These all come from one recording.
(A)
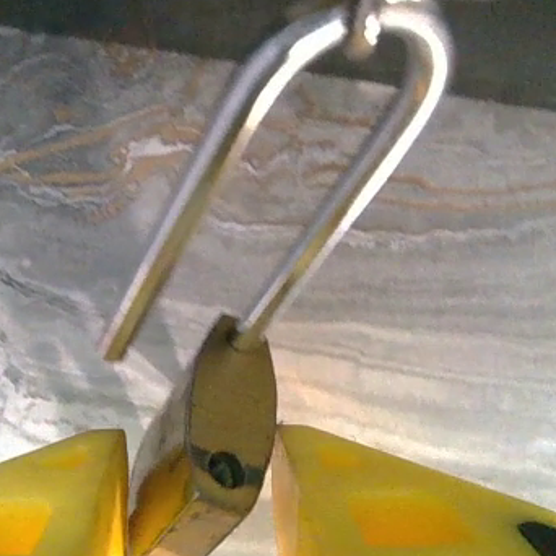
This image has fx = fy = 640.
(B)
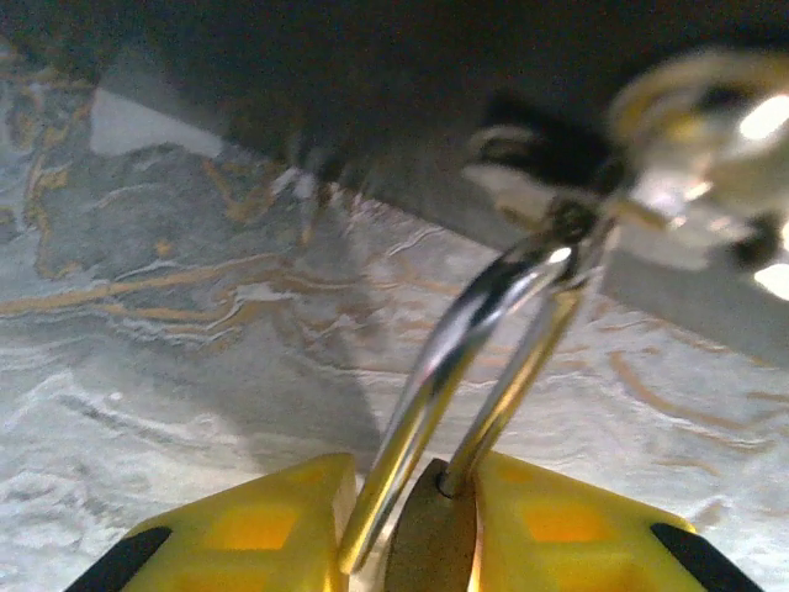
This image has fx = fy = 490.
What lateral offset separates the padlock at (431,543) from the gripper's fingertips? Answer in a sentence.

The lateral shift required before the jaws line up with the padlock at (431,543) is 0.4 cm to the right.

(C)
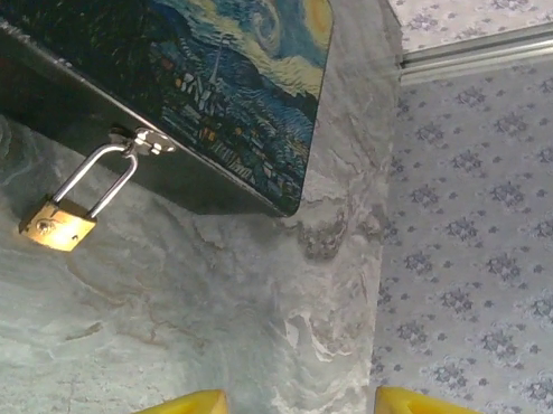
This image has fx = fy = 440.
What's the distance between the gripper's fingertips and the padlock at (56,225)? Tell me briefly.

The padlock at (56,225) lies roughly 19.2 cm from the fingertips.

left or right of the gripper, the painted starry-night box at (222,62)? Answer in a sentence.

Relative to my fingers, the painted starry-night box at (222,62) is on my left.

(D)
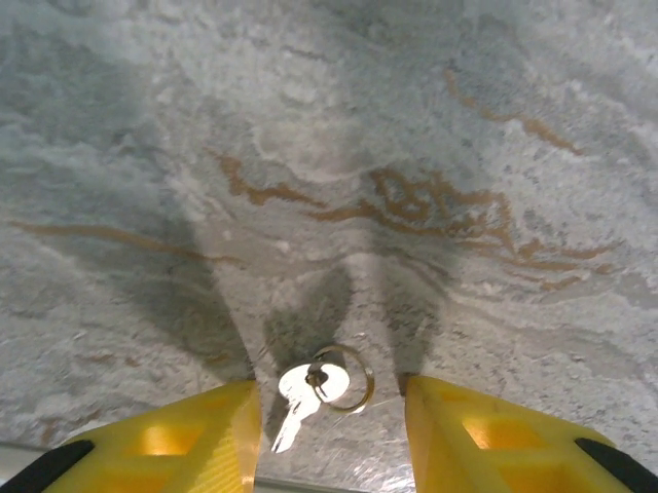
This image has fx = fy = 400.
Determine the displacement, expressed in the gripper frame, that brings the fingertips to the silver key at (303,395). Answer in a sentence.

The move that takes the tool tip to the silver key at (303,395), in its own frame, is 0.7 cm to the left, 0.1 cm up and 0.0 cm back.

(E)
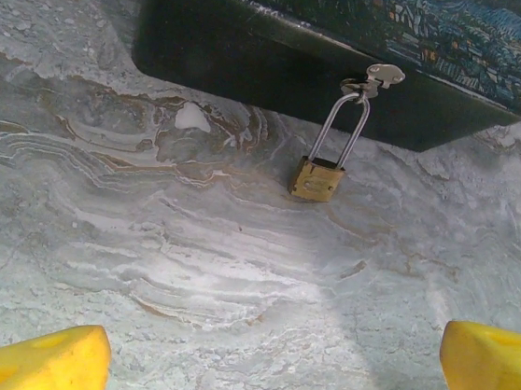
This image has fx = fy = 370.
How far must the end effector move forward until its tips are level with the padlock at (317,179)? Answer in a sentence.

Along the gripper's pointing direction, the padlock at (317,179) lies ahead of the fingertips by 14.8 cm.

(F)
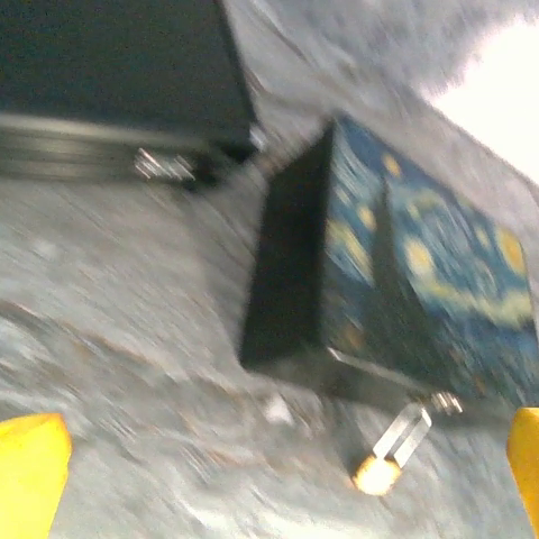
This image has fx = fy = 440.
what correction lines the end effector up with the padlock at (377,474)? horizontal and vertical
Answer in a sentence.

For a straight-on approach to the padlock at (377,474), shift the end effector 6.7 cm to the right and 19.3 cm down.

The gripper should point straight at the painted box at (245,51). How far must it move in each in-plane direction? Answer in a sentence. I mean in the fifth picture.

Depth aside, aligning with the painted box at (245,51) needs a move of 1.4 cm to the left and 6.3 cm up.

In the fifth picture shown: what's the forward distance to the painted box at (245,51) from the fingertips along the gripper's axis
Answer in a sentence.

Along where the gripper points, the separation between its tips and the painted box at (245,51) is 12.9 cm.

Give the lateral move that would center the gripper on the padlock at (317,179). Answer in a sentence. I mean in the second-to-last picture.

Lining my fingers up with the padlock at (317,179) takes a sideways move of 2.8 cm to the right.

